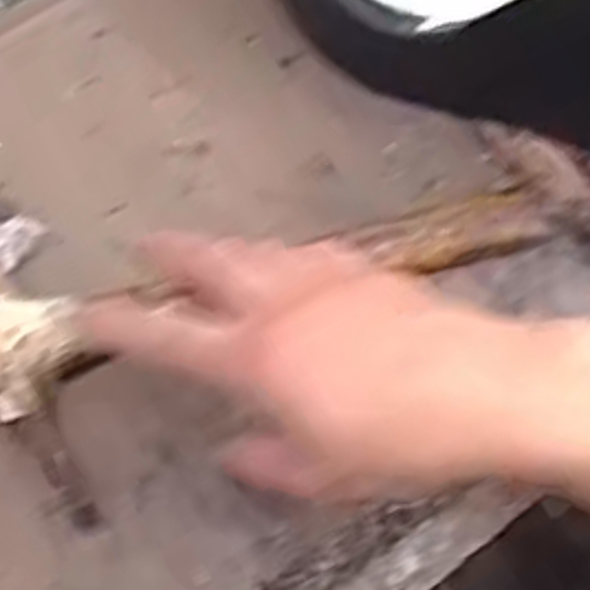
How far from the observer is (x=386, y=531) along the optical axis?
49.3cm

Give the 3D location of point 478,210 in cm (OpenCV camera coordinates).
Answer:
(7.4, -3.4, 51.9)

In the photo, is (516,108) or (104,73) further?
(516,108)

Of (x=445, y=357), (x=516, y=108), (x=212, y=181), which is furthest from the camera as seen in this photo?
(x=516, y=108)

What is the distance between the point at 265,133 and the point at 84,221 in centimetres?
9.1

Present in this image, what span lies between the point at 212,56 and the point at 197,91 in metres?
0.021

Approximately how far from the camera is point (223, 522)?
0.456 meters

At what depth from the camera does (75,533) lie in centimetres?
45.2

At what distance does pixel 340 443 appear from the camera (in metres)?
0.385

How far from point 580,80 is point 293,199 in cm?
20.5

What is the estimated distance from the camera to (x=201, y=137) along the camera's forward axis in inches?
22.02

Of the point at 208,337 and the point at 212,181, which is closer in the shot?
the point at 208,337

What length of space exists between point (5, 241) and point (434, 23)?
19.9cm

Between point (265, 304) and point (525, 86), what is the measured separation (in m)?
0.325

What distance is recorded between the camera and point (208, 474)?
1.538 ft

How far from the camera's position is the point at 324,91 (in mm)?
579

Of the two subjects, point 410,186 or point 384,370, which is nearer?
point 384,370

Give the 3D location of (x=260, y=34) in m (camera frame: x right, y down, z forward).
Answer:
(-0.016, -0.119, 0.587)

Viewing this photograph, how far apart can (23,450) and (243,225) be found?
139 mm

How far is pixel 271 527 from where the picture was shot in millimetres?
455

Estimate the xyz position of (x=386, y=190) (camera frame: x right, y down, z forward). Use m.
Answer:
(0.039, -0.045, 0.554)

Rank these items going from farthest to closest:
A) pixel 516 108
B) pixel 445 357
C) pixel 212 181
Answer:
pixel 516 108 → pixel 212 181 → pixel 445 357

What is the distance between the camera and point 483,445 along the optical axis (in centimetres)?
38.0
